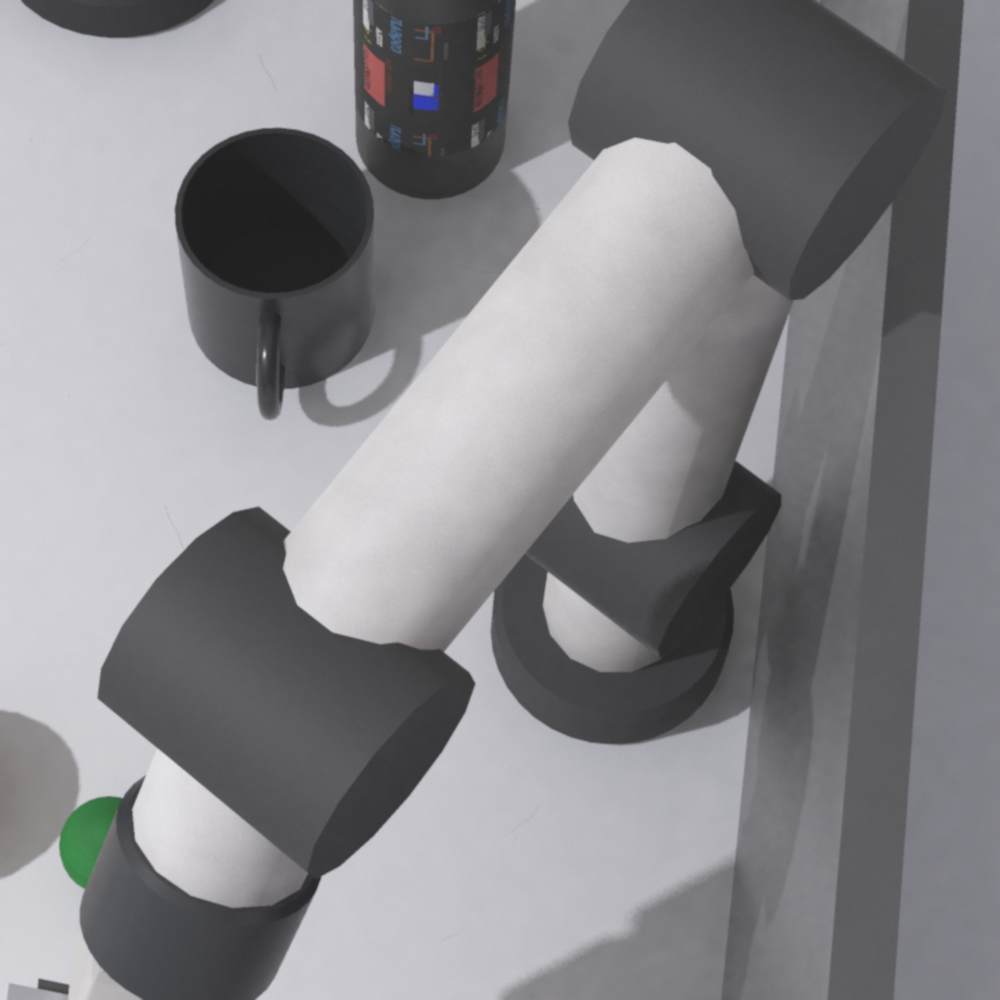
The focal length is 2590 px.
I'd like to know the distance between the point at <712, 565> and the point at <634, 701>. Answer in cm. It comes to 13.7 centimetres.
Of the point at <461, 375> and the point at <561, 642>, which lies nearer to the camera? The point at <461, 375> sits closer.
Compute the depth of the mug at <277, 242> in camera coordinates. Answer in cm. It's about 128.2 centimetres away.
